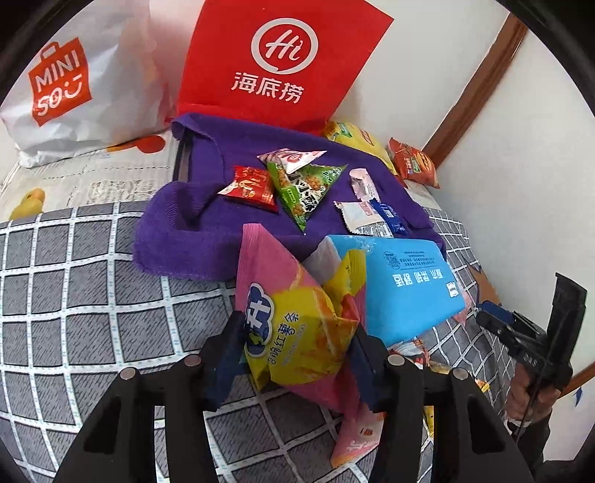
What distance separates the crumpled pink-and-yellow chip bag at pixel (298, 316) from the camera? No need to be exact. Maybe 9 cm.
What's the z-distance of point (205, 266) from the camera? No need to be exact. Its depth is about 14 cm.
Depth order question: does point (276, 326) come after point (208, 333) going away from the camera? no
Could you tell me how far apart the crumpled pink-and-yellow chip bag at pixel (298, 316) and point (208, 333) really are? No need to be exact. Straight line: 8 cm.
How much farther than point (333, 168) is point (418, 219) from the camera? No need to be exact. Roughly 9 cm farther from the camera.
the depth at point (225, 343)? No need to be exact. Its depth is about 9 cm.
